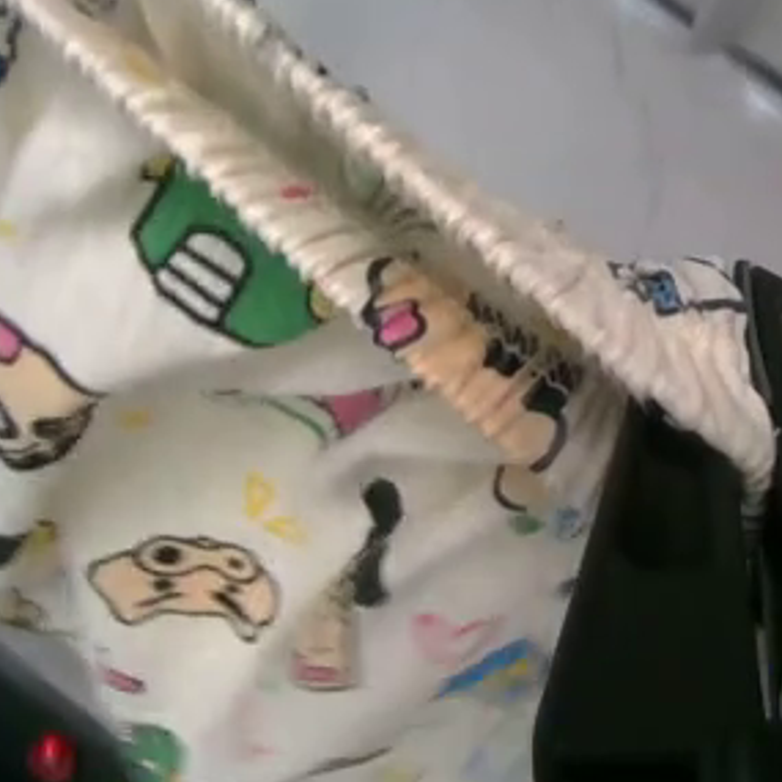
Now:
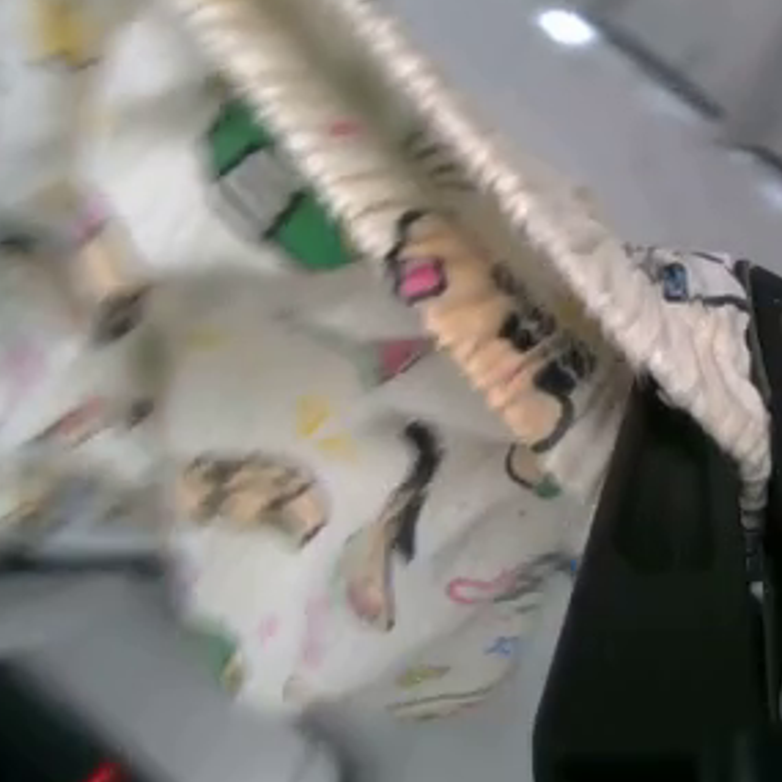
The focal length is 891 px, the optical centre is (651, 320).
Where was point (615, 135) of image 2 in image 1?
[582, 42]
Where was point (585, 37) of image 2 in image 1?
out of view
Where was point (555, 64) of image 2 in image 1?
out of view
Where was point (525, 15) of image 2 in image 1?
out of view
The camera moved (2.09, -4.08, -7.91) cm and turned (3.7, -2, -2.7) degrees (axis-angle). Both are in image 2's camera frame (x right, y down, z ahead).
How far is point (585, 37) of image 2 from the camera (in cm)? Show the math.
In image 1: out of view, so can't triangulate
Depth by eye ≈ 170.8 cm
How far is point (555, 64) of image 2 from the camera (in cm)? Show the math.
In image 1: out of view, so can't triangulate
Depth by eye ≈ 164.4 cm
